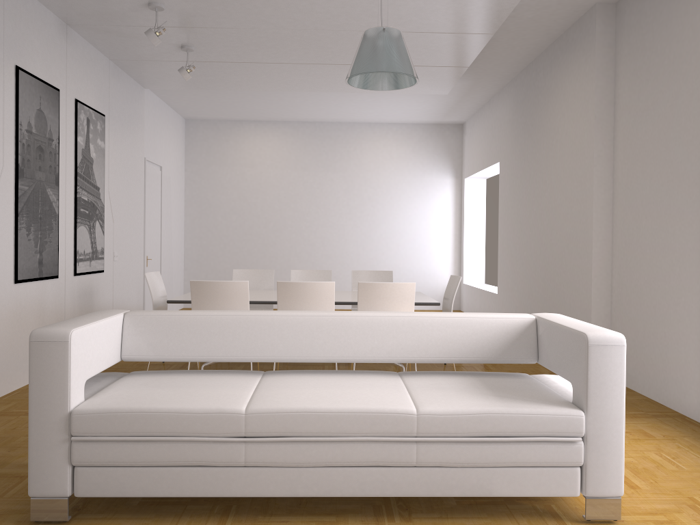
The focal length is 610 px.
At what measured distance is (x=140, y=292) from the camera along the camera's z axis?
27.0 ft

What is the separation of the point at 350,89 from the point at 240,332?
5654 millimetres

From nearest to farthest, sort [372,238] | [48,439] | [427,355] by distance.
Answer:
[48,439] → [427,355] → [372,238]

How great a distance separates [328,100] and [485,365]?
5.19m

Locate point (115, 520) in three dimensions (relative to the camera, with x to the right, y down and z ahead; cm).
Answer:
(-104, 120, 268)

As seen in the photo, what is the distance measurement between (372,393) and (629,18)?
173 inches

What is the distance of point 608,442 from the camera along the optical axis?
2684 mm

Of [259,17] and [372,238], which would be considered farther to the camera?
[372,238]

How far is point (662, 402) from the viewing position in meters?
4.76

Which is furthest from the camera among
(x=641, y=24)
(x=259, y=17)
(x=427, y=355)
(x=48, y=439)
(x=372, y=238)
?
(x=372, y=238)

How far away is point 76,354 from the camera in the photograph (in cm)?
267

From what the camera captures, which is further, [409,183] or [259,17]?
[409,183]

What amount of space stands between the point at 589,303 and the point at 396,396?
11.6 ft

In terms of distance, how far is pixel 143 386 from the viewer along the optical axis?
9.78 feet

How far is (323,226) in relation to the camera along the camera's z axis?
37.2 feet

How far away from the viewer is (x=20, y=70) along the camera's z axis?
196 inches

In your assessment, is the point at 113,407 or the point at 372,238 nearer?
the point at 113,407

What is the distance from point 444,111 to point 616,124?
497cm

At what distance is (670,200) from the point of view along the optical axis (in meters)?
4.68

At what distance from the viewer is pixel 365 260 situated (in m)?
11.4

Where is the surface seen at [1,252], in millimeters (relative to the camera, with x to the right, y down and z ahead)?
(-2733, 22, 4746)

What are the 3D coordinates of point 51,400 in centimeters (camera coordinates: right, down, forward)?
(-128, 65, 261)

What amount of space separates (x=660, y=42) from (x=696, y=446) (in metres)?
3.10
